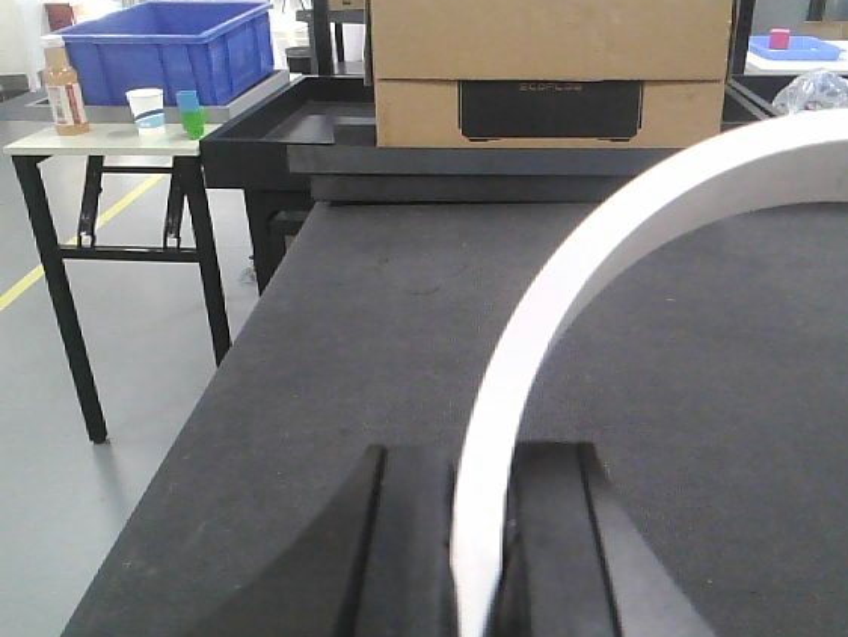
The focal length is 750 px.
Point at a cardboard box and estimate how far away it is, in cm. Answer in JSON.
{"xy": [491, 61], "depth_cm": 96.9}
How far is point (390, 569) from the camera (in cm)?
7.9
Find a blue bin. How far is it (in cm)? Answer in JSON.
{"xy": [208, 49], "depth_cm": 154.4}
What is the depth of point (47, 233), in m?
1.56
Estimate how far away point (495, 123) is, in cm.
100.0
